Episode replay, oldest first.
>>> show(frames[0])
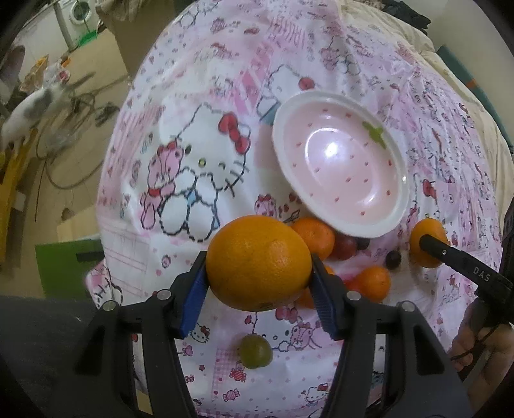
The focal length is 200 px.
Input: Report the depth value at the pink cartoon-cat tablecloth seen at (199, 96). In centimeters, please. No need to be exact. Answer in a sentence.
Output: I'd estimate 19 centimeters.
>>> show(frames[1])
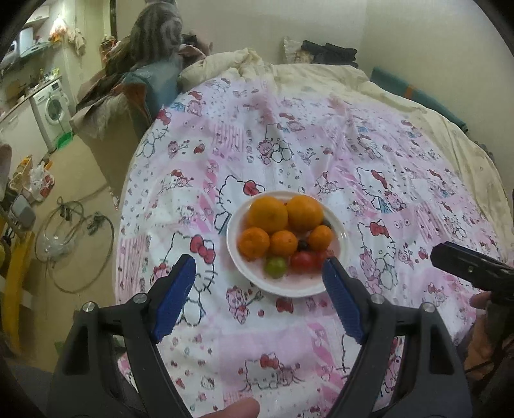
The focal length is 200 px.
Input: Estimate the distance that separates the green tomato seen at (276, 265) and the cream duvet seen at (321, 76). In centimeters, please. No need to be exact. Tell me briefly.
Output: Looks like 125 centimeters.
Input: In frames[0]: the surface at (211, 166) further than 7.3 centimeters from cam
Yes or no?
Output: yes
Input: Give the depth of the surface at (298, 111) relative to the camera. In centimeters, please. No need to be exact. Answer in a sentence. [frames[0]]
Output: It's 22 centimeters away.
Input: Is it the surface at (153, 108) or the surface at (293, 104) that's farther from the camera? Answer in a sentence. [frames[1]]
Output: The surface at (293, 104), it's more distant.
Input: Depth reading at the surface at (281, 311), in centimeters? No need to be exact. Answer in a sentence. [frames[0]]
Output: The surface at (281, 311) sits about 16 centimeters away.
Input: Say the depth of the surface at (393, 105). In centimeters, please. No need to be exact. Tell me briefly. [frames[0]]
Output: About 29 centimeters.
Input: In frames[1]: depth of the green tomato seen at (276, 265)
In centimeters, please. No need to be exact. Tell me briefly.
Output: Roughly 27 centimeters.
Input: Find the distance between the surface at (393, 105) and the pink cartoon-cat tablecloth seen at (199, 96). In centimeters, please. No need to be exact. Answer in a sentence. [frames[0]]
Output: I get 36 centimeters.
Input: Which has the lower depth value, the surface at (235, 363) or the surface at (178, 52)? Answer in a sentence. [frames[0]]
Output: It's the surface at (235, 363).
